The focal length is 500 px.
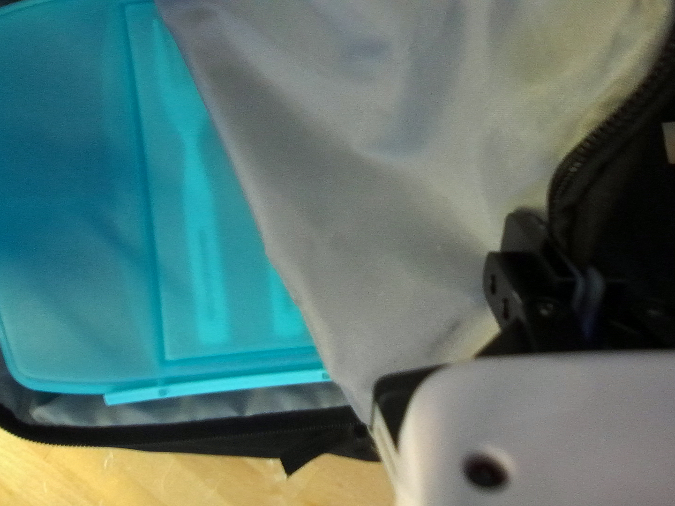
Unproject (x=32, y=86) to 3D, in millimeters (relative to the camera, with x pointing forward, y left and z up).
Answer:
(240, 146, 80)

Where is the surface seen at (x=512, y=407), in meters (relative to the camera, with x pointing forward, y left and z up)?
(0.073, -0.026, -0.023)

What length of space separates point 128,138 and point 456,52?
15.8cm

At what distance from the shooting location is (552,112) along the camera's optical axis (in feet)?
0.480

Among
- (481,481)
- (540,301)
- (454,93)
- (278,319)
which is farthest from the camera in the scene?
(278,319)

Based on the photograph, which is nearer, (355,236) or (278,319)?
(355,236)

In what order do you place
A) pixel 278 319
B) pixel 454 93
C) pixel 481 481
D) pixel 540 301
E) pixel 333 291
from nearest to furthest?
pixel 481 481 < pixel 540 301 < pixel 454 93 < pixel 333 291 < pixel 278 319

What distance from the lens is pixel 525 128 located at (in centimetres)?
15.2

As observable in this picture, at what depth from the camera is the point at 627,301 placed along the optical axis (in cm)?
11.7

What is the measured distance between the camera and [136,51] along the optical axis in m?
0.236

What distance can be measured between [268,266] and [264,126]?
2.80 inches

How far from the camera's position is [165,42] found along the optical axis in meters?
0.235

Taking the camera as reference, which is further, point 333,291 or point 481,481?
point 333,291

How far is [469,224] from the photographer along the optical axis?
170 millimetres

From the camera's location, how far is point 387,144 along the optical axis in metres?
0.180

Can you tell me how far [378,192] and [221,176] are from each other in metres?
0.089

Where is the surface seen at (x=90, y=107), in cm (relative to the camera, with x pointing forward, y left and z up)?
(23.8, 11.8, 7.0)

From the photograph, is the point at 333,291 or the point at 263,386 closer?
the point at 333,291

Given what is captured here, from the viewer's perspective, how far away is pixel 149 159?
23.8 cm

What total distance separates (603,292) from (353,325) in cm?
9.2

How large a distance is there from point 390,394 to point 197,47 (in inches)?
6.59

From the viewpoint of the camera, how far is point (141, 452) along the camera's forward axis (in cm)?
33.1

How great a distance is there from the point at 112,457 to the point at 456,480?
32.8 cm
